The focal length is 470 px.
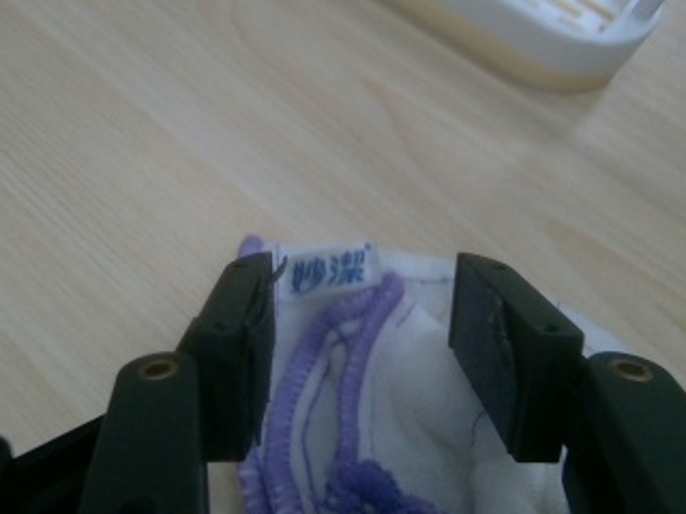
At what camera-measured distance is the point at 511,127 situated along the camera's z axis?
184 mm

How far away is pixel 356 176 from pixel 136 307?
0.279ft

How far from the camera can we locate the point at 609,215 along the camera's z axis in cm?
17.3

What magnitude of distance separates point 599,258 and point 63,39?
21.5 centimetres

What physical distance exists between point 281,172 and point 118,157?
0.056 metres

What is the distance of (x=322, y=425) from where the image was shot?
0.113 m

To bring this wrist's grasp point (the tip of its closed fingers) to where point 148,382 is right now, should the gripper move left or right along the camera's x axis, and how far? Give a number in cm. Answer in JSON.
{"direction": "left", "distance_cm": 3.0}

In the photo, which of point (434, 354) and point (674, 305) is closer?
point (434, 354)

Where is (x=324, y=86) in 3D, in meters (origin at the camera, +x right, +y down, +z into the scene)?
(-0.007, -0.066, 0.180)

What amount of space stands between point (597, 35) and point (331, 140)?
0.340ft

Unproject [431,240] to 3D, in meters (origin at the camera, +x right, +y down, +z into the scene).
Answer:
(0.030, -0.005, 0.159)

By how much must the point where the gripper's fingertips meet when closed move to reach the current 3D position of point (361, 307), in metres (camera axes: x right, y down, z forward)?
(0.002, 0.008, 0.018)

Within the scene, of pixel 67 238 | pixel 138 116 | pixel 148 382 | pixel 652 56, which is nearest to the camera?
pixel 148 382

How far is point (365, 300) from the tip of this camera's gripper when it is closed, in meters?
0.020

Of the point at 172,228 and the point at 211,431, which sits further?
the point at 172,228

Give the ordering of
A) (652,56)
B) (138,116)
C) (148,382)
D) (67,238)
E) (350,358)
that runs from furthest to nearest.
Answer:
(652,56), (138,116), (67,238), (350,358), (148,382)

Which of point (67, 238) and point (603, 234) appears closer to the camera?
point (67, 238)

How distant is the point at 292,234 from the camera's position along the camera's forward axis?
0.154 metres

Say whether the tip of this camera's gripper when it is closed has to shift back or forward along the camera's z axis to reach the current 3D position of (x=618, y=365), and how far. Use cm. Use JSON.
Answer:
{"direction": "back", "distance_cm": 4.3}

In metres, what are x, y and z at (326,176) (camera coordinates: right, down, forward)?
(-0.006, -0.028, 0.164)

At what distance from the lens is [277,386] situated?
11.5 centimetres

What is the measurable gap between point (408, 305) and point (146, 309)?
0.078 meters

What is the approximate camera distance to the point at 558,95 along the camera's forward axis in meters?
0.194

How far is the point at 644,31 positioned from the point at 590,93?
27mm

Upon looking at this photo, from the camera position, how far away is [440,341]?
0.125 meters

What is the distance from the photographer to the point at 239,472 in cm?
10.1

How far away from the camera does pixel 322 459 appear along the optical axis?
10.7 centimetres
